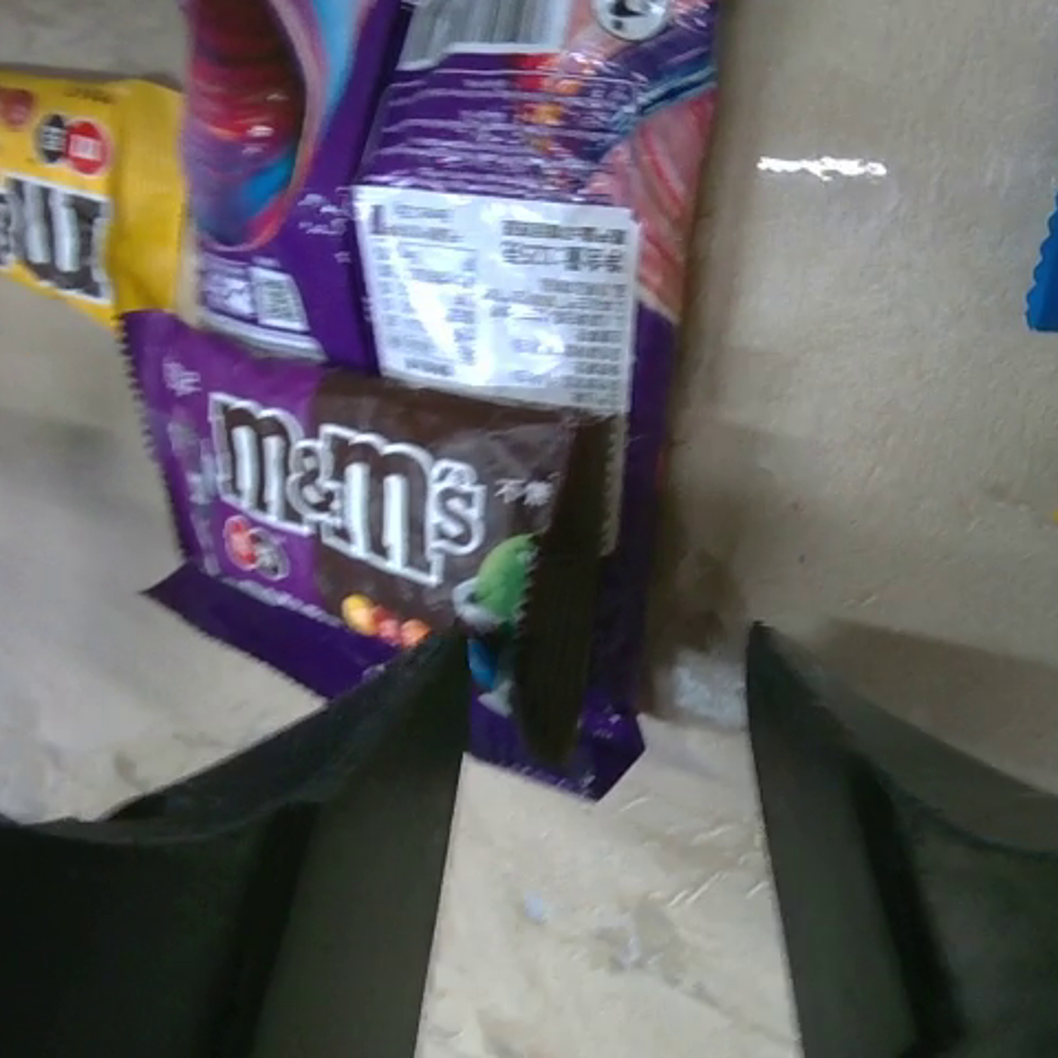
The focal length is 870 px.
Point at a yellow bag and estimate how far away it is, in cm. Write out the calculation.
Position in the image: (34, 177)
Edge pixels: (17, 281), (46, 76)
Apparent size = √((46 - 17)² + (281 - 76)²) = 207 px
True size ≈ 5.3 cm
Distance = focal length · true size / apparent size = 870 · 5.3 / 207 = 22.3 cm
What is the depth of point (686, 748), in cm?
18.1
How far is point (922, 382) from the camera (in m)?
0.139
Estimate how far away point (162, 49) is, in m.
0.211
